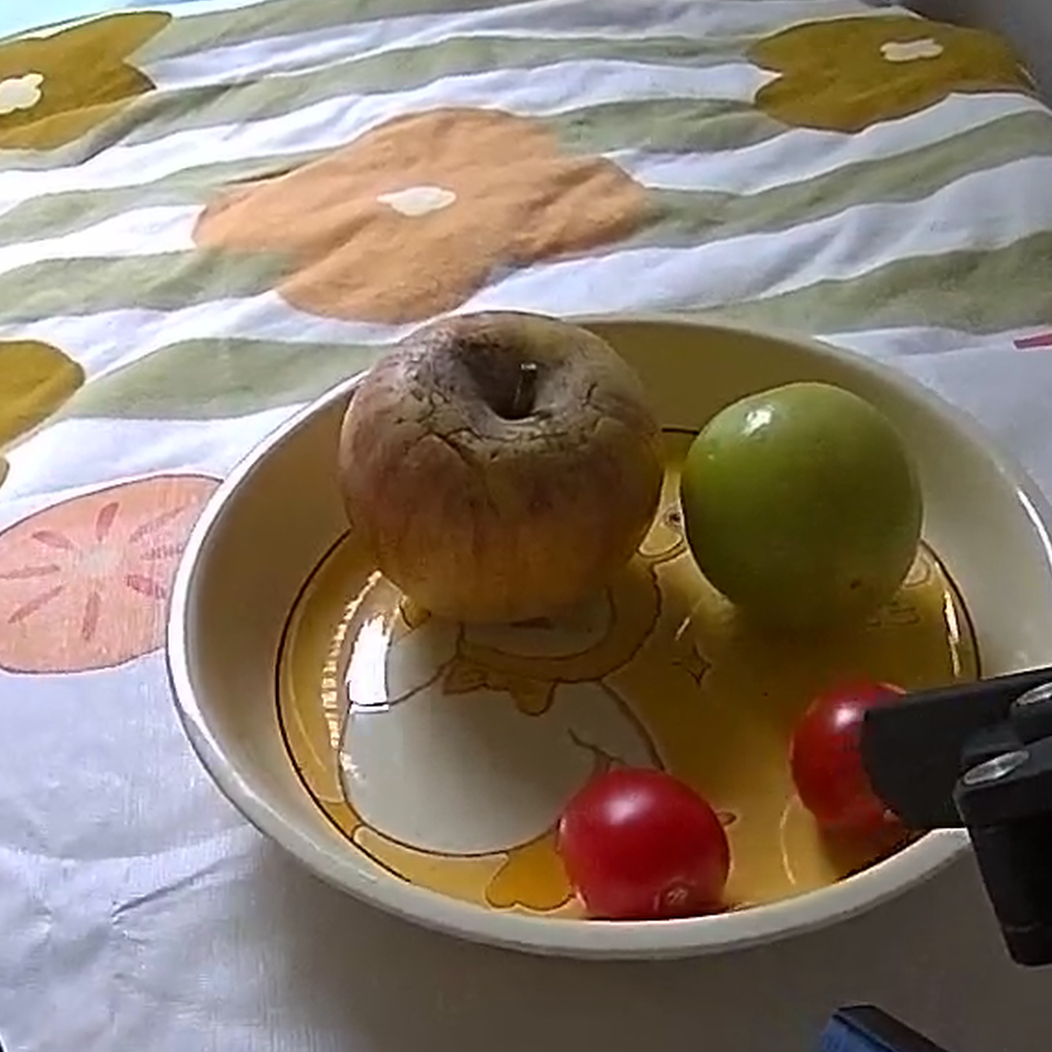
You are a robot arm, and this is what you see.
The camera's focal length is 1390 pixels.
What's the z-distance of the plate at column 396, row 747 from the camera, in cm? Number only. 30.4
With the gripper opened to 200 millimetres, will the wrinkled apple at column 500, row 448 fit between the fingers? yes
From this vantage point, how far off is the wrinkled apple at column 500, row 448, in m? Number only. 0.280
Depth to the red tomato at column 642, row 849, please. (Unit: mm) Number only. 249
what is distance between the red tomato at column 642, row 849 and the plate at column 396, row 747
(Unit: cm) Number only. 7.3
